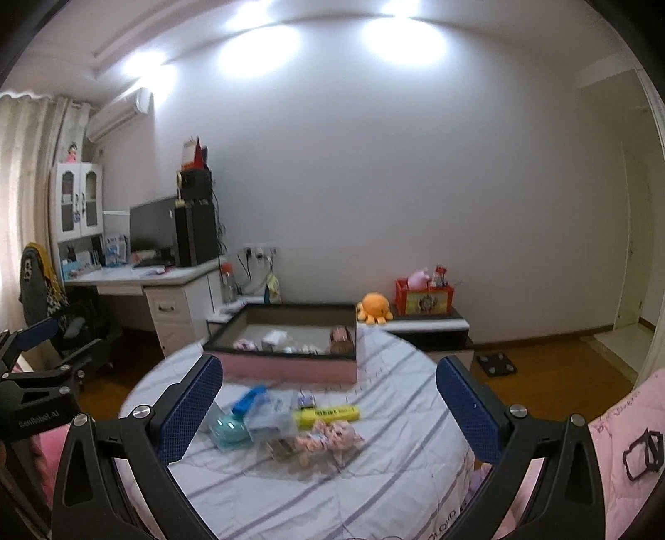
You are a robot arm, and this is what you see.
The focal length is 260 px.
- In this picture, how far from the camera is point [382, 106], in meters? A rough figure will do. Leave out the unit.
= 1.3
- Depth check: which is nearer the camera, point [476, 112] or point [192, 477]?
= point [192, 477]
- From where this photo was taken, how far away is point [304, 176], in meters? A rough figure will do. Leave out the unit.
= 1.4
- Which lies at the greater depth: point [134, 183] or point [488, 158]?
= point [134, 183]
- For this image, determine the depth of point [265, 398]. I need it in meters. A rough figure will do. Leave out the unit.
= 0.3
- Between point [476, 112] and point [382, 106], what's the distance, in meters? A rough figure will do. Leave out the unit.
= 0.7
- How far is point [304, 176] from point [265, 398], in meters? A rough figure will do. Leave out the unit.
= 1.4
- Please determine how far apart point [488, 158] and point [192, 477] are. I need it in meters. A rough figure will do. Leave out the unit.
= 1.9
